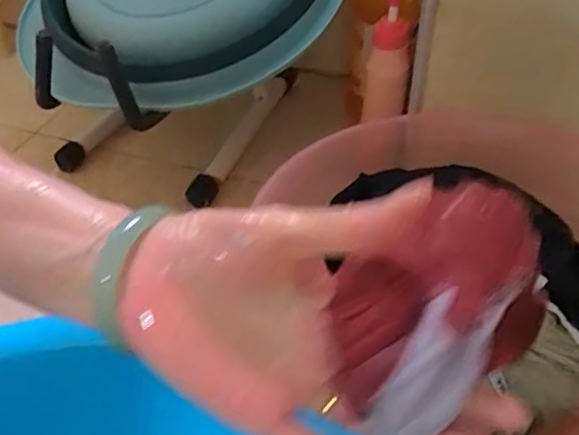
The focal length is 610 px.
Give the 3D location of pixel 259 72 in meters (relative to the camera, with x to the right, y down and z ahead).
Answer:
(-0.031, -0.146, 0.617)

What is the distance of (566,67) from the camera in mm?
597

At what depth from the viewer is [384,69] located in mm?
643

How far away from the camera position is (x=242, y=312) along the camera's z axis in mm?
256

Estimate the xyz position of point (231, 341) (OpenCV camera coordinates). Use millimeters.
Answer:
(-25, 52, 257)

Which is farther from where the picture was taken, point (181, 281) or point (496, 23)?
point (496, 23)

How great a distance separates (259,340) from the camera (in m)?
0.259

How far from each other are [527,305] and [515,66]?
40.2 centimetres

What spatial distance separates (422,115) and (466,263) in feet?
1.193

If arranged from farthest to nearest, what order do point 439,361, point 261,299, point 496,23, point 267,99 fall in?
point 267,99
point 496,23
point 261,299
point 439,361

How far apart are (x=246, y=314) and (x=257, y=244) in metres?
0.031

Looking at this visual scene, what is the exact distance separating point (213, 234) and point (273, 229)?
0.025m

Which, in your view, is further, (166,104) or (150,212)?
(166,104)

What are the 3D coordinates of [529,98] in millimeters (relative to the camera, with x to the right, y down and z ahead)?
(224, -113, 613)

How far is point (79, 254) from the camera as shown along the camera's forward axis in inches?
10.00

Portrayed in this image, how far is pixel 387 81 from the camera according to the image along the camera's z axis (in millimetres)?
652

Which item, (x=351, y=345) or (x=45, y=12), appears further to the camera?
(x=45, y=12)

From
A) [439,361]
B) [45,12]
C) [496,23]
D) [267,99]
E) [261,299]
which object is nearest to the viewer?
[439,361]

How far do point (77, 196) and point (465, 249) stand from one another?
172mm

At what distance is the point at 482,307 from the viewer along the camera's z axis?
0.246m

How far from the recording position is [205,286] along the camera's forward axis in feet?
0.829

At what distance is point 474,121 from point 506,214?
365 millimetres

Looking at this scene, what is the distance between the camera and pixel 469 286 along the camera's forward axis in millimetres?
254
